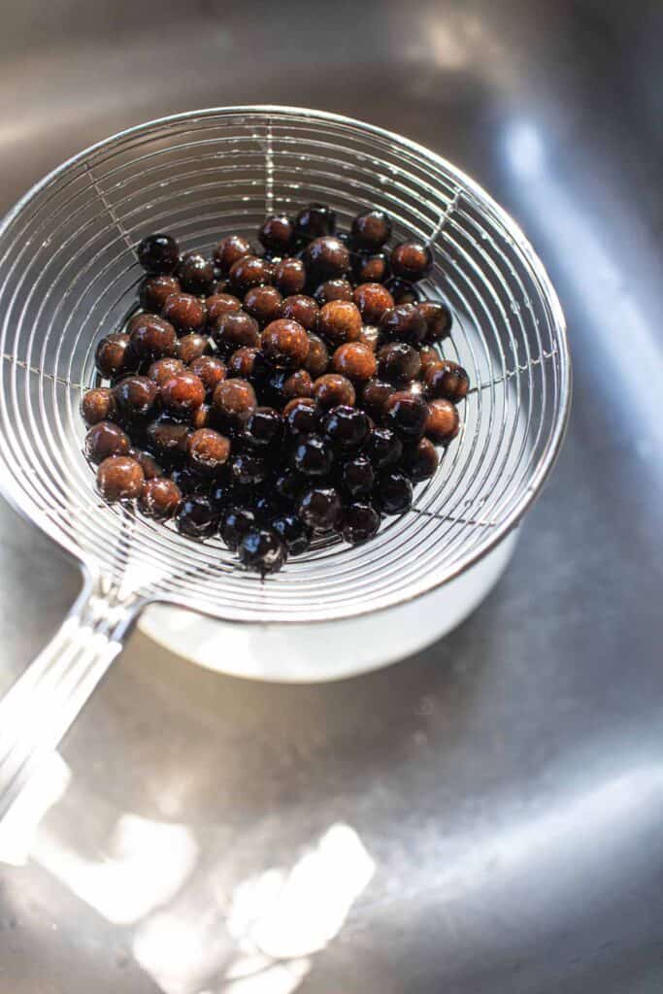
Between the surface at (462, 132) and the surface at (523, 795), what's closest to the camera? Tell me briefly. Answer: The surface at (523, 795), I think.
Straight-line distance, the surface at (523, 795) to the pile of tapioca pearls @ (276, 385)? (Unit: centimetres) Tell me briefly. Answer: Roughly 12.5cm.
Estimate the camera's range to the pile of tapioca pearls. (Unit: centimetres) Tell me briefly. Answer: 31.0cm, roughly.
Looking at this photo, what's the depth of the surface at (162, 314)? (Unit: centimetres) Tell me briefly. Answer: Somewhere near 31.9cm.
What's the depth of the surface at (656, 661) in this frame? (Unit: centimetres) Tell me briefly. Answer: 35.7cm from the camera.
Any idea how far the surface at (656, 661) is from the surface at (462, 132)? (Unit: centimetres) Tell me briefly. Answer: Around 16.5cm, point to point.
